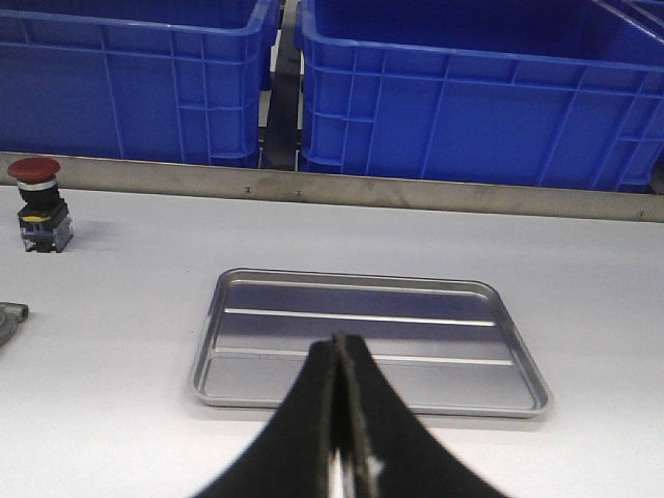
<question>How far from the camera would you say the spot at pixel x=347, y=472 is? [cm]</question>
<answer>9.2</answer>
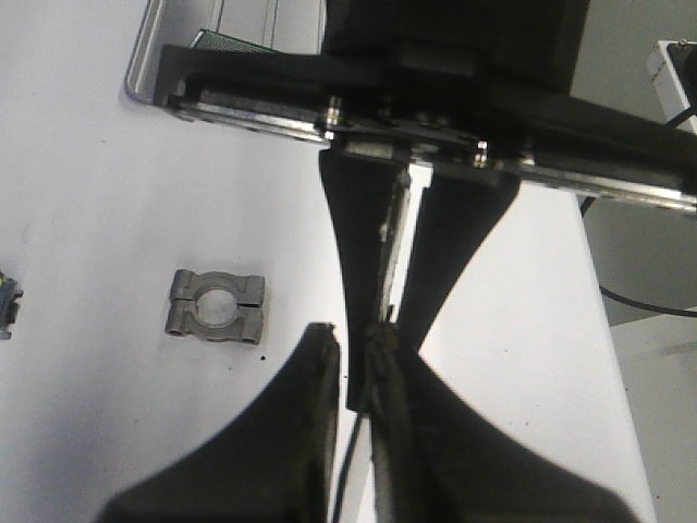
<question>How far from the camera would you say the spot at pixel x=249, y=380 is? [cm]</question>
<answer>30.1</answer>
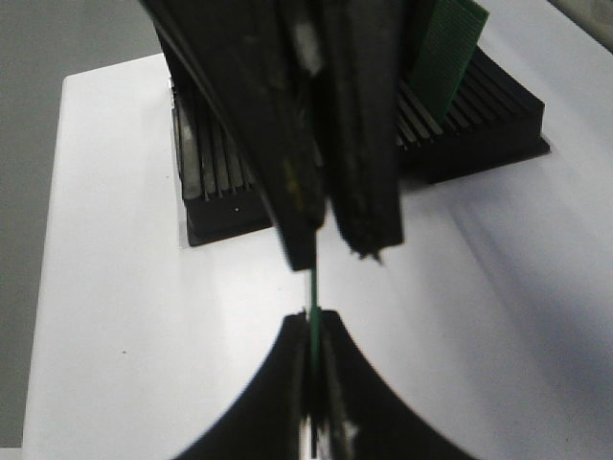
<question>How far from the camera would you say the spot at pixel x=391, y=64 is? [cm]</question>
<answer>8.0</answer>
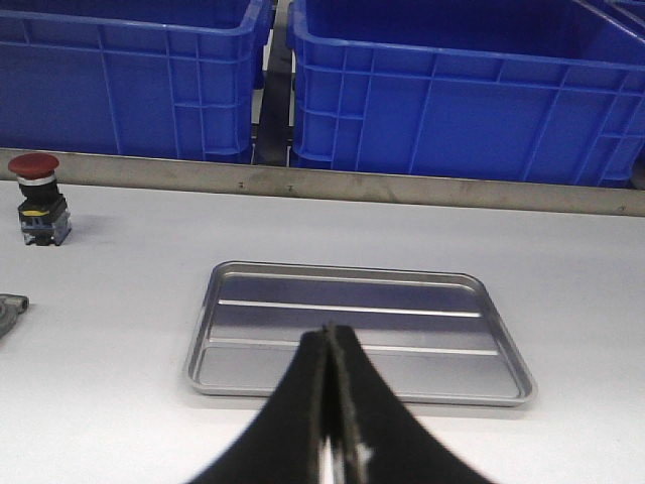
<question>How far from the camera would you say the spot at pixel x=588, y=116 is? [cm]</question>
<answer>54.4</answer>
